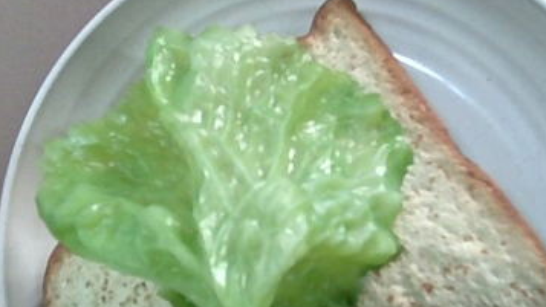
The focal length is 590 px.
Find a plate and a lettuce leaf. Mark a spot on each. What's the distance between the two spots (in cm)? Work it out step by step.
Plate: pixel (529, 95), depth ≈ 16.8 cm
Lettuce leaf: pixel (237, 184), depth ≈ 15.5 cm
Difference across the image ≈ 8.5 cm
Depth difference = 16.8 − 15.5 = 1.3 cm
Total distance = √(difference across the image² + depth difference²) = √(8.5² + 1.3²) = 8.6 cm
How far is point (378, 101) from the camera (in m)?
0.165
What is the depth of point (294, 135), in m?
0.161
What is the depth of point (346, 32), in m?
0.172
